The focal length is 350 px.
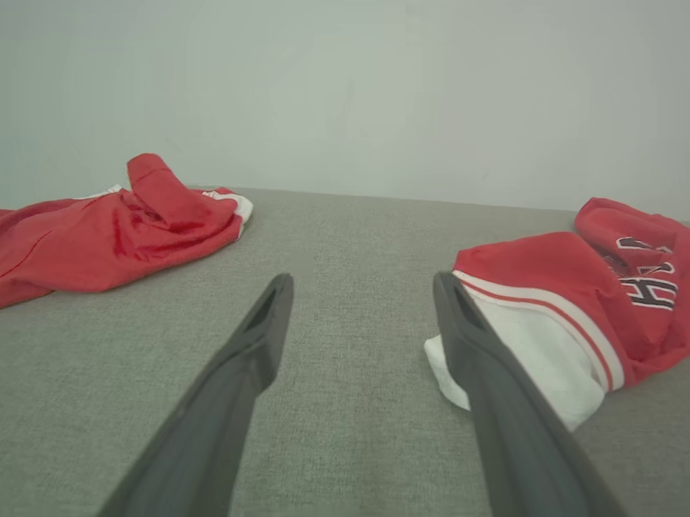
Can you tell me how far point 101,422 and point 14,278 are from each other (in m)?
0.162

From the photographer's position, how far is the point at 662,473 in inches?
7.06

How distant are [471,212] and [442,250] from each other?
0.135 metres

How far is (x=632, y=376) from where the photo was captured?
0.669 feet

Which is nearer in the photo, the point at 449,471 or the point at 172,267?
the point at 449,471

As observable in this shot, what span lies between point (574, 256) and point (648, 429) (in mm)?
119

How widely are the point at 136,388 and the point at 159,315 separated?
65 millimetres

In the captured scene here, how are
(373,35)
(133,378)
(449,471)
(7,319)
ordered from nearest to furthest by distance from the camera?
1. (449,471)
2. (133,378)
3. (7,319)
4. (373,35)

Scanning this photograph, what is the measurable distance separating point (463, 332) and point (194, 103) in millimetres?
707

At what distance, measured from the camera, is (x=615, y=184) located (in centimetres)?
65.8

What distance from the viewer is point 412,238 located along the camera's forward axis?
0.379 m

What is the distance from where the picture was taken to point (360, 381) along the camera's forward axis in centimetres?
22.3

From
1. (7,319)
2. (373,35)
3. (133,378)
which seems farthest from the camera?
(373,35)

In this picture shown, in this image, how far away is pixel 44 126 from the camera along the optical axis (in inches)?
26.90

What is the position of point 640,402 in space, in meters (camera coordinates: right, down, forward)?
(0.196, 0.095, 0.212)

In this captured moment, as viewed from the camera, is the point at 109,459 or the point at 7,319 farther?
the point at 7,319

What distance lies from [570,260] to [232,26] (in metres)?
0.623

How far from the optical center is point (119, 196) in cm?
34.0

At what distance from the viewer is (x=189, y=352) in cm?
24.0

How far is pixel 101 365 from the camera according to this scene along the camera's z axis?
9.07 inches

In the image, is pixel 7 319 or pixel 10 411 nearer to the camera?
pixel 10 411

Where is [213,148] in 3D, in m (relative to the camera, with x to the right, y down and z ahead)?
(-0.251, -0.209, 0.684)

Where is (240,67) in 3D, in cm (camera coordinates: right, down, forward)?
(-18.0, -32.9, 61.7)
